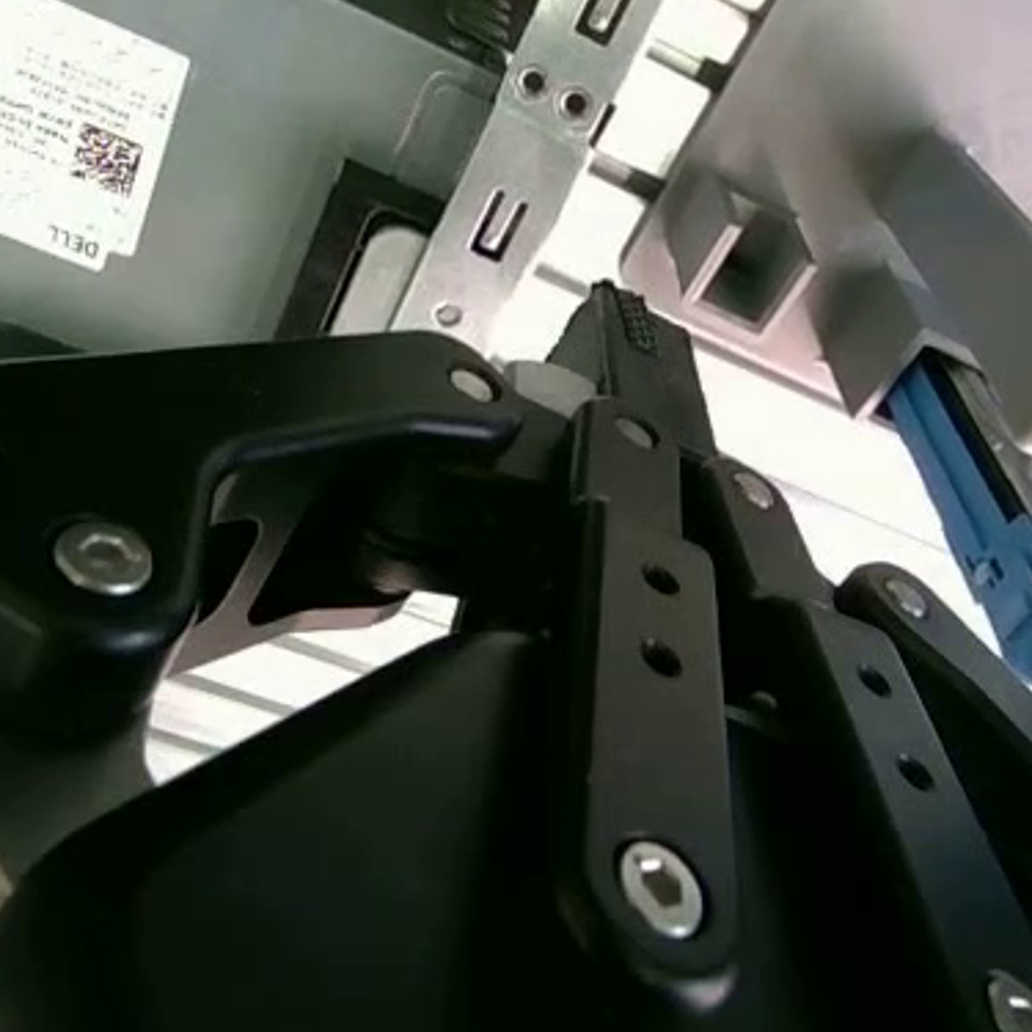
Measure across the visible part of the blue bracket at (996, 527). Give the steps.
Physical size ≈ 1.9 cm
Endpoints: (954, 549), (1023, 514)
Size in the image = √((1023 - 954)² + (549 - 514)²) = 77 px
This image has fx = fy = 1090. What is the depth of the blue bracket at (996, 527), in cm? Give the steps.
Distance = focal length × physical size / size in the image = 1090 × 1.9 / 77 = 26.9 cm
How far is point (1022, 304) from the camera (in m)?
0.251
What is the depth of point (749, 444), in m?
0.402
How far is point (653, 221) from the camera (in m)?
0.349
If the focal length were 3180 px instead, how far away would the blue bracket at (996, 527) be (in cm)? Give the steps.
Distance = focal length × physical size / size in the image = 3180 × 1.9 / 77 = 78.5 cm
